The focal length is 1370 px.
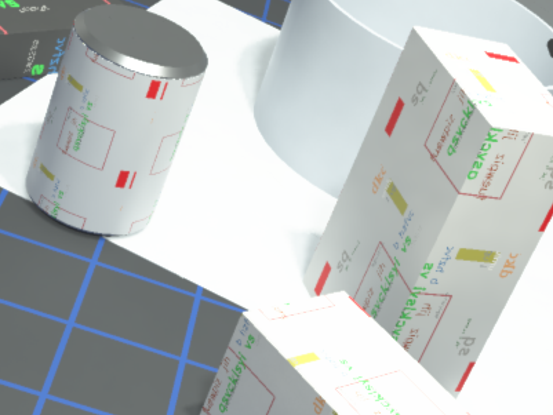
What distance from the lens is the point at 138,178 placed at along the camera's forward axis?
747 millimetres

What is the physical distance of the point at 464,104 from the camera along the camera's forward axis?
663 mm

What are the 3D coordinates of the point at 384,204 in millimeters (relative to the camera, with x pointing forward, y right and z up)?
(721, 57, 1)

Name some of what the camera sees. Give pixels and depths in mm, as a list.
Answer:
- can (115,120): 722 mm
- box (447,199): 667 mm

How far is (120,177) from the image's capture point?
74.1 cm

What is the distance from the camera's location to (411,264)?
691mm

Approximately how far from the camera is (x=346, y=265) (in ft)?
2.462

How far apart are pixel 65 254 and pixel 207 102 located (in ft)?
0.779

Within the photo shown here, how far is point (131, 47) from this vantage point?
2.360 feet

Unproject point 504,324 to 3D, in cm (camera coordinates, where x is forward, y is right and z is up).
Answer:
(83.4, 14.0, -7.2)

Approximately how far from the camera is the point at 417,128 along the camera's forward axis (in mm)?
699

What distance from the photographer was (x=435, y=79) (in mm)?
689

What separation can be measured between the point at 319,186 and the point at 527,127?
0.871ft
